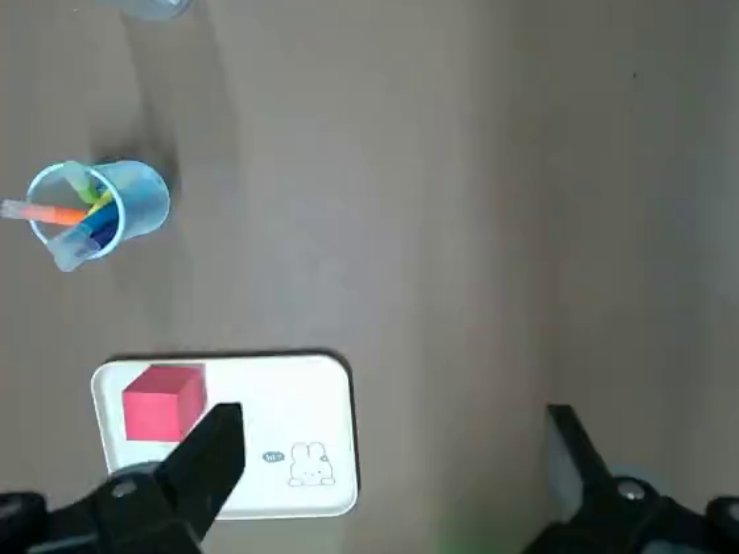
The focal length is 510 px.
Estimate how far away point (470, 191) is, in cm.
56.2
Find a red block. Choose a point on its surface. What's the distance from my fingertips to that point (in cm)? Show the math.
Where the fingertips would meet: pixel (397, 413), depth ≈ 15.6 cm
Red block: pixel (165, 399), depth ≈ 55.0 cm
Forward = object depth − fingertip depth = 55.0 − 15.6 = 39.4 cm
Right of the fingertips ≈ -27.2 cm
Down from the fingertips ≈ 11.4 cm
Straight-line distance = √(forward² + right² + down²) = √(39.4² + (-27.2)² + 11.4²) = 49.2 cm
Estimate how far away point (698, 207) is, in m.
0.566
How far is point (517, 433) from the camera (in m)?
0.626
